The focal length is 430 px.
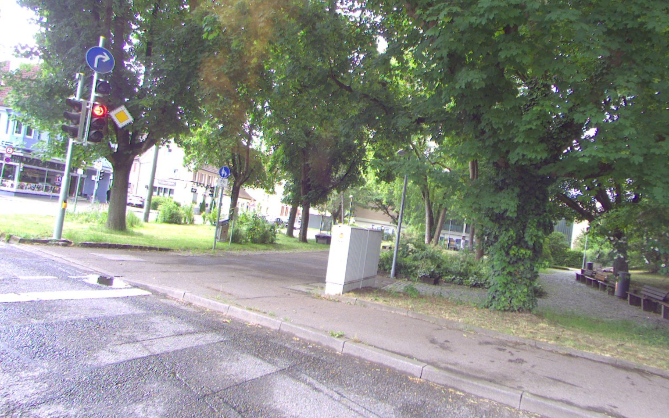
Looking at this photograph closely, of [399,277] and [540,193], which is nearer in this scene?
[540,193]

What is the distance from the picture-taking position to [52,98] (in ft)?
46.9

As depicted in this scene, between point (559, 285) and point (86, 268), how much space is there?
64.0 ft

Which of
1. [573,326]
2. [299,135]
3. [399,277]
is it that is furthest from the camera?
[299,135]

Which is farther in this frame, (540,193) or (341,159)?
(341,159)

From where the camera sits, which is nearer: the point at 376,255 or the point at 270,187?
the point at 376,255

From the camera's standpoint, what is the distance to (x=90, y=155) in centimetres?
1685

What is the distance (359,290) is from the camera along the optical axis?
8.98 meters

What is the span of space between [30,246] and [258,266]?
5.24 m

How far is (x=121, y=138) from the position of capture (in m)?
16.1

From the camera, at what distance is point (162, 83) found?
12.2 meters

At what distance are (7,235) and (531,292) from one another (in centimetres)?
1175

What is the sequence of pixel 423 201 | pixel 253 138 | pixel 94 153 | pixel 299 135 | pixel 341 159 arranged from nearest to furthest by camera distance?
pixel 94 153
pixel 299 135
pixel 341 159
pixel 253 138
pixel 423 201

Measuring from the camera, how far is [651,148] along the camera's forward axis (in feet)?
19.7

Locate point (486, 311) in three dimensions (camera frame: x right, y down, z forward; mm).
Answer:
(2991, 1947, 8263)

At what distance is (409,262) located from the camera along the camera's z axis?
1453cm

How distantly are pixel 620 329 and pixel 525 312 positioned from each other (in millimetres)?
2062

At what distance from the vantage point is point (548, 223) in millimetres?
7925

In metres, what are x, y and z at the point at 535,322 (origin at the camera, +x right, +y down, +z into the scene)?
(3.65, 1.99, 7.53)

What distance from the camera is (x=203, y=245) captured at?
1641cm

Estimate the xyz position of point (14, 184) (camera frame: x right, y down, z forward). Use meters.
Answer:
(-26.67, -1.92, 38.80)

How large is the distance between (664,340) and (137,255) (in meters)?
11.9

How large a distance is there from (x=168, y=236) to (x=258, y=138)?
1270cm
